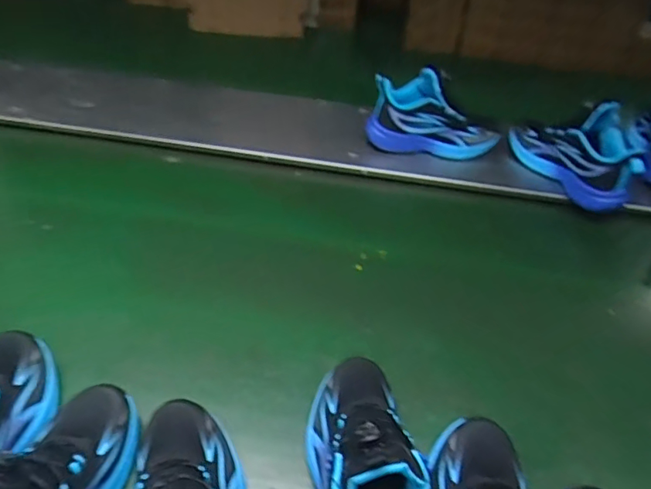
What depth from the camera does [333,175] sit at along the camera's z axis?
884 millimetres

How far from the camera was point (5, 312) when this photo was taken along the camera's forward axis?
651 millimetres

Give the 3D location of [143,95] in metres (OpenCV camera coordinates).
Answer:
(-0.413, -0.338, 1.126)

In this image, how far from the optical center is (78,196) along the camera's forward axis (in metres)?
0.811

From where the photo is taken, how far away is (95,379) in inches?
22.47

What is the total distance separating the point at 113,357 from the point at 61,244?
0.238 m

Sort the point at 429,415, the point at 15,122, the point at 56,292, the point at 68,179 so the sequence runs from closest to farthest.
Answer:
the point at 429,415 < the point at 56,292 < the point at 68,179 < the point at 15,122

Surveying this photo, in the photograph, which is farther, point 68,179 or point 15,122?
point 15,122

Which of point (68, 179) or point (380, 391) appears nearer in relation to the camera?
point (380, 391)

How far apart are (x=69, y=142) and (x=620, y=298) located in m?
1.060

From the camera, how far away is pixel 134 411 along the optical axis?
518 mm

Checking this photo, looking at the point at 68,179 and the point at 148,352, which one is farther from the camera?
the point at 68,179

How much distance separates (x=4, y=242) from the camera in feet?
2.422

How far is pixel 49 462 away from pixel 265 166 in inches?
22.68

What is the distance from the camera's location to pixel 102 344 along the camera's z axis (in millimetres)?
631

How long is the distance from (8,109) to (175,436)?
0.816m

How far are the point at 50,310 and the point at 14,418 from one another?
0.662 feet

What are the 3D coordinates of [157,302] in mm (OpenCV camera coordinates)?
(-236, 81, 695)

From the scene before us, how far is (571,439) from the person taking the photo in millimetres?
587

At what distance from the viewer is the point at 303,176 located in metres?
0.867

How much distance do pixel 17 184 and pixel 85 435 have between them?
1.783 ft

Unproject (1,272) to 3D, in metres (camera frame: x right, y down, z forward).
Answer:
(-0.456, 0.040, 0.700)

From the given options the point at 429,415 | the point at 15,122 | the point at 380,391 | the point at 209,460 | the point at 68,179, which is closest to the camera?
the point at 209,460
